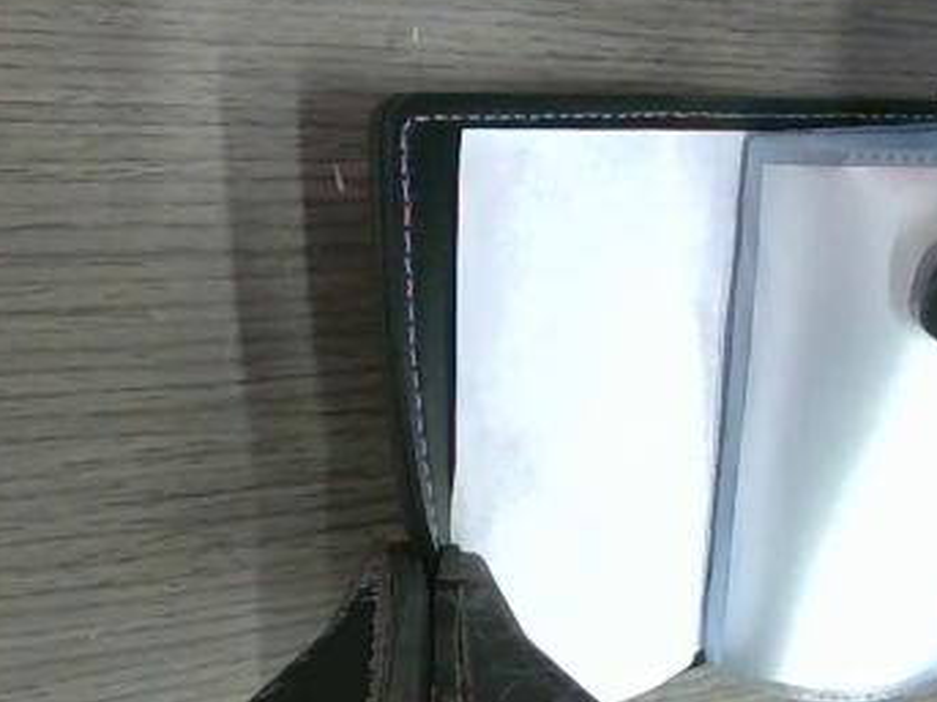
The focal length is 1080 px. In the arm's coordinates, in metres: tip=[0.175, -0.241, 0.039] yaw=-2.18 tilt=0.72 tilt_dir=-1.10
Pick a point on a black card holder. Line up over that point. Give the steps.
Black card holder: at (413, 129)
Going straight down, the gripper lands at: (364, 522)
Offset right in the image ≈ 0.002 m
Offset up in the image ≈ 0.060 m
Image right, in the arm's axes = (cos(yaw), sin(yaw)) = (cos(-2.18), sin(-2.18)) = (-0.572, -0.820)
Image up, in the arm's axes = (-sin(yaw), cos(yaw)) = (0.820, -0.572)
Move = offset right * image right + offset up * image up = 0.002 * (-0.572, -0.820) + 0.060 * (0.820, -0.572) = (0.048, -0.036) m
Target = tip + move = (0.175, -0.241) + (0.048, -0.036) = (0.223, -0.277) m
Length of the move = sqrt(0.048^2 + (-0.036)^2) = 0.060 m
Already lined up (within 0.02 m)? 0.060 >= 0.02, so no
